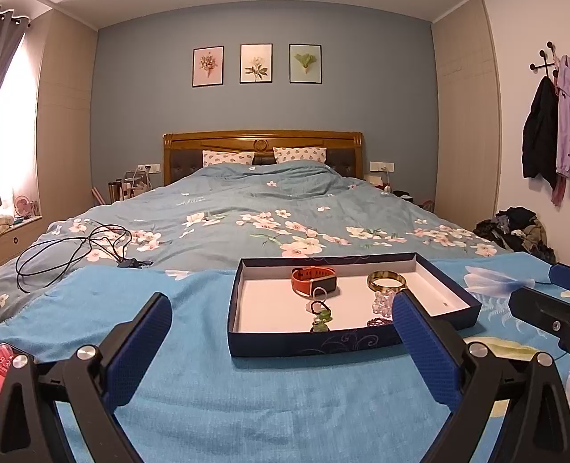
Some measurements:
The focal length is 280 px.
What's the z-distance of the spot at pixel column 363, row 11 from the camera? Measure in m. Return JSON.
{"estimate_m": 1.997}
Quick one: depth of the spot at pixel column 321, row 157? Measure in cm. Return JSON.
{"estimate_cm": 219.6}
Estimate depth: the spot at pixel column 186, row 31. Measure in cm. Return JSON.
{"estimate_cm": 201.0}
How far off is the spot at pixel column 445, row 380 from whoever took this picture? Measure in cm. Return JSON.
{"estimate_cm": 6.1}
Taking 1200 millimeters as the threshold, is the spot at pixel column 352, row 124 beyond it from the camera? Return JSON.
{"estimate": true}
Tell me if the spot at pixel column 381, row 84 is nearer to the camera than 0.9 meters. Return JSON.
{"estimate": false}
